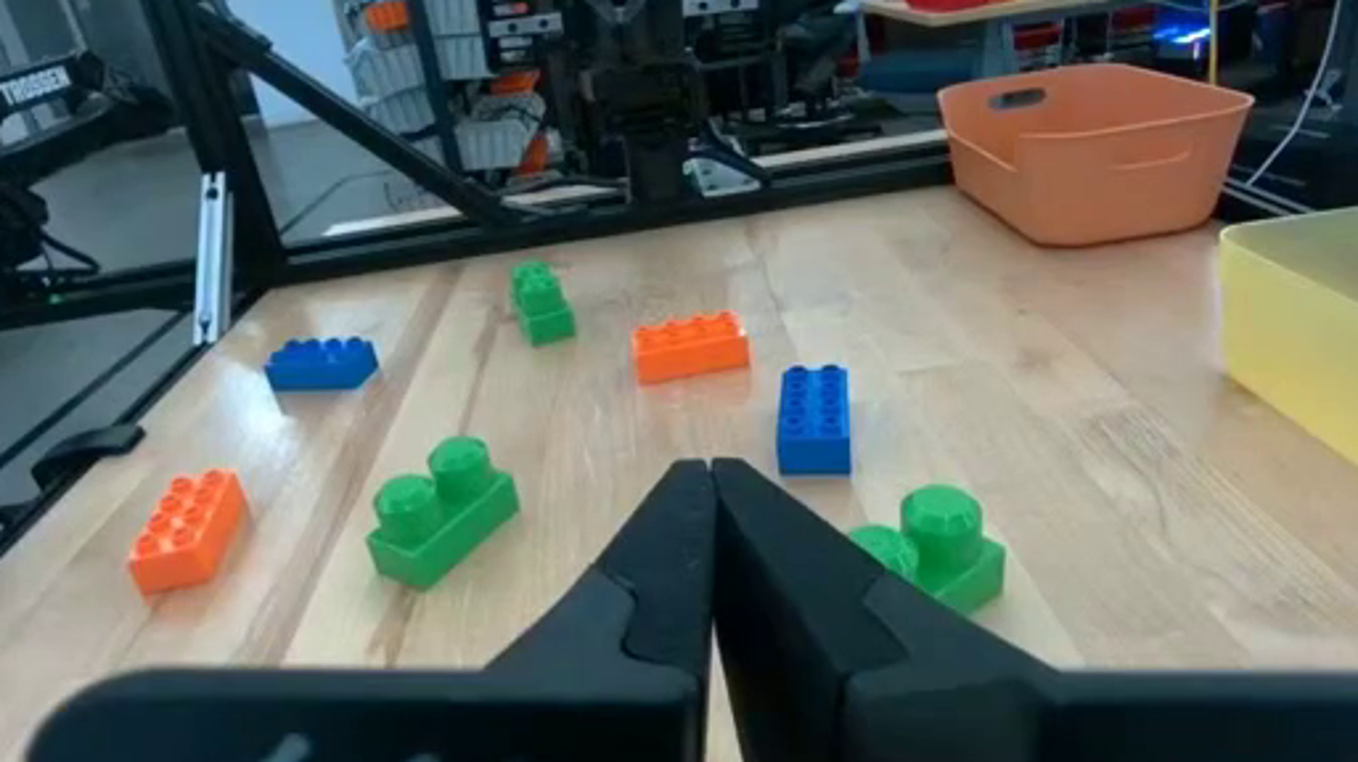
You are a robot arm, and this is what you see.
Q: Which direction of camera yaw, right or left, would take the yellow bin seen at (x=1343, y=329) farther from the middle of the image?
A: Left.
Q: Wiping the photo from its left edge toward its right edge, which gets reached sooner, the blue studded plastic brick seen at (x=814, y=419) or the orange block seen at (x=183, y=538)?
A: The orange block.
